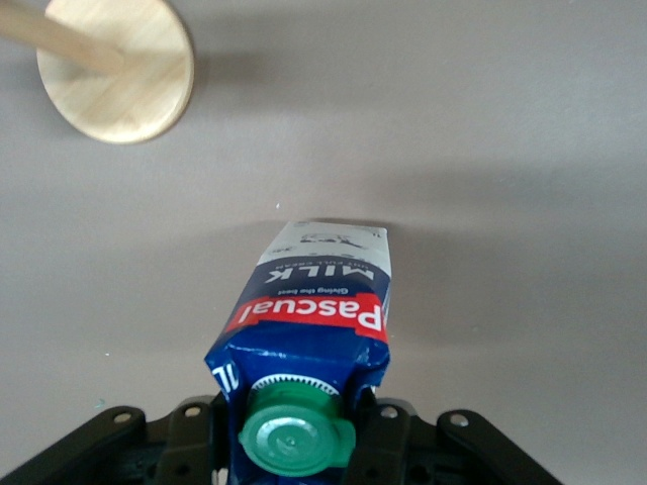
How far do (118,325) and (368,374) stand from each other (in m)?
0.332

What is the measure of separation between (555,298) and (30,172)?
1.573 feet

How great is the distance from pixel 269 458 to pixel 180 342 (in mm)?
285

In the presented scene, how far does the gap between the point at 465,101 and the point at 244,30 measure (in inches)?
7.32

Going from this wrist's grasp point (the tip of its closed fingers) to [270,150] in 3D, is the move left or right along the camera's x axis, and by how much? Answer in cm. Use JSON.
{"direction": "left", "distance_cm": 3.7}

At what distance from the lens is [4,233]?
14.14 inches

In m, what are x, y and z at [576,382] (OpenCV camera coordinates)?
(0.234, 0.127, 0.363)

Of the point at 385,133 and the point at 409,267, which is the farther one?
the point at 409,267

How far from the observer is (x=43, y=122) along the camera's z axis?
1.099 feet

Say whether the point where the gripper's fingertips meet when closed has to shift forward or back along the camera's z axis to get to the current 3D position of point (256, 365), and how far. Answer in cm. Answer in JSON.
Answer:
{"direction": "back", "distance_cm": 4.4}

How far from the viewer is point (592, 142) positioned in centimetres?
31.5

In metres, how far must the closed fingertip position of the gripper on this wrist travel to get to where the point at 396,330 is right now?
0.210

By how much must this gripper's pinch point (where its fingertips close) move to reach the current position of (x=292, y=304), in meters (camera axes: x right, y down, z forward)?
(-0.002, -0.041, -0.023)

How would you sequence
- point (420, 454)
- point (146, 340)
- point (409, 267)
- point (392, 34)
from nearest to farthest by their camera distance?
point (420, 454), point (392, 34), point (409, 267), point (146, 340)

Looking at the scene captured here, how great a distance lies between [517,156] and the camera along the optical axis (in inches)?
12.62

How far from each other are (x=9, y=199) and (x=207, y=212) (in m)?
0.183

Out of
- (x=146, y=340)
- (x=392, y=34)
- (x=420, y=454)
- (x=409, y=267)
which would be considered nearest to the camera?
(x=420, y=454)

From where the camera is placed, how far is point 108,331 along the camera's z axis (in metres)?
0.377

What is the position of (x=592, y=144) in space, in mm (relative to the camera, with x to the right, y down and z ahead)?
(216, -83, 315)

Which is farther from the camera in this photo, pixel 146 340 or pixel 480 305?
pixel 146 340

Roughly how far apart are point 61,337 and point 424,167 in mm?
379

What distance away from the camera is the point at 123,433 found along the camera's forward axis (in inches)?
4.11

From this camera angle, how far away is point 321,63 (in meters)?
0.313

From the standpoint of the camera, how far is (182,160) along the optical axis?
1.101 ft

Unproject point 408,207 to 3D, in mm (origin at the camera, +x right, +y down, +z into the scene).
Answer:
(70, -33, 335)

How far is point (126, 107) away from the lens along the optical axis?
1.043ft

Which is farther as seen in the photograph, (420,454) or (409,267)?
(409,267)
